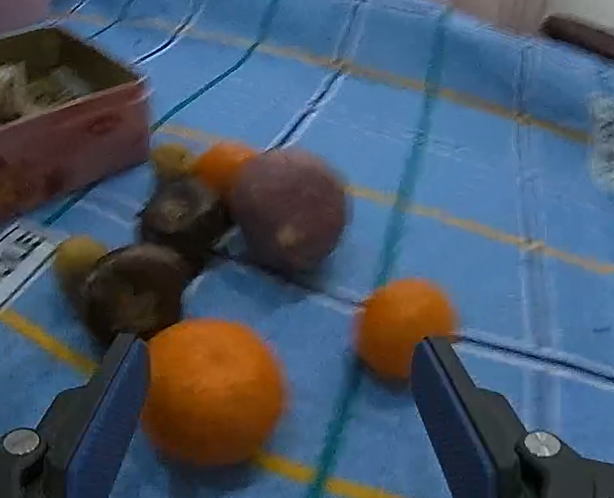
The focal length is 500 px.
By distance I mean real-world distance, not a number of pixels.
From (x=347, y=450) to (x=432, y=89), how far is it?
0.306m

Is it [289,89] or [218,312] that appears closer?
[218,312]

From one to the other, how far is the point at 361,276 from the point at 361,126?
14.2cm

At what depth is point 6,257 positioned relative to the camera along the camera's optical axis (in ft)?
0.635

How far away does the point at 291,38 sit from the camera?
40.5 cm

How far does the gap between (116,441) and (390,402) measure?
0.108 meters

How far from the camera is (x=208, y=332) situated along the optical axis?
0.147 metres

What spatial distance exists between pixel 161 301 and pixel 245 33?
322 millimetres

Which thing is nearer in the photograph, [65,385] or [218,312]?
[65,385]

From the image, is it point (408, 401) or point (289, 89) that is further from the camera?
point (289, 89)

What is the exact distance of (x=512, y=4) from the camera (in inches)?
75.45

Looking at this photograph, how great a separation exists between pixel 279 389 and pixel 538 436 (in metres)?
0.081

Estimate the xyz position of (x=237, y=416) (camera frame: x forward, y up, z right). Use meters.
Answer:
(0.129, -0.046, -0.018)

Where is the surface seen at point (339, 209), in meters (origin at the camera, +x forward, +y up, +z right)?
(0.199, 0.016, 0.013)

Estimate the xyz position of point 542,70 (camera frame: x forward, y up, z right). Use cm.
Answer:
(35.7, 14.2, 19.5)

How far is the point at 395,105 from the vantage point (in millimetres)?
354

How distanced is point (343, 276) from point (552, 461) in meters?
0.151

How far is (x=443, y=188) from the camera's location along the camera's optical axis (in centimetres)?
28.0

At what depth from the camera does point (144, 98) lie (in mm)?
242

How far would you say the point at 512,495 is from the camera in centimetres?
6.9

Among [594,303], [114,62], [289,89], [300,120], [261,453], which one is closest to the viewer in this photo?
[261,453]

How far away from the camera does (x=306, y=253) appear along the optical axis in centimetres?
19.5

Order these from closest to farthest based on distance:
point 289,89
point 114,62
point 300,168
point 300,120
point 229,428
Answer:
point 229,428, point 300,168, point 114,62, point 300,120, point 289,89
